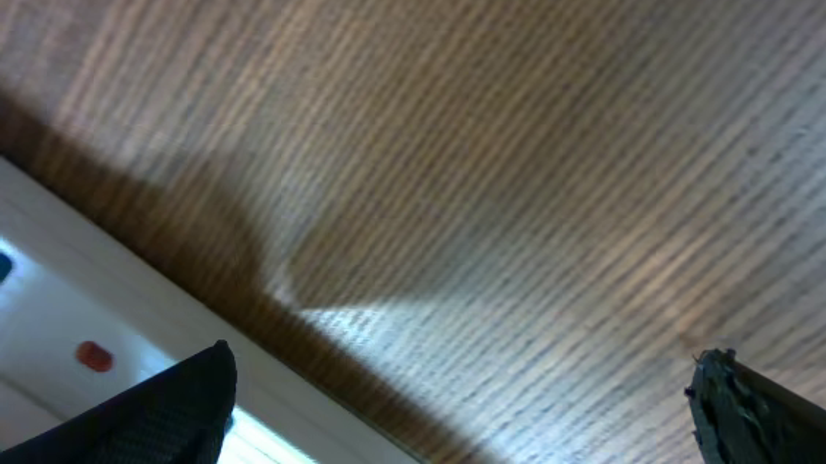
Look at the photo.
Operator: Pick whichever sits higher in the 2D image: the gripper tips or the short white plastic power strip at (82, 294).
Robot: In the 2D image, the short white plastic power strip at (82, 294) appears higher than the gripper tips.
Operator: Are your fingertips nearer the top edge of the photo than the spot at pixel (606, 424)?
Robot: Yes.
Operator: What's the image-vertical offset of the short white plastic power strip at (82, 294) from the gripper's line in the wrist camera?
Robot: Go 12mm up.
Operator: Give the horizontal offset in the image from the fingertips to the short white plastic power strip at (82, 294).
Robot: I'd say 79mm left.
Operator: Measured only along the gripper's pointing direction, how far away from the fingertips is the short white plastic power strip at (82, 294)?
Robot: Roughly 8mm.
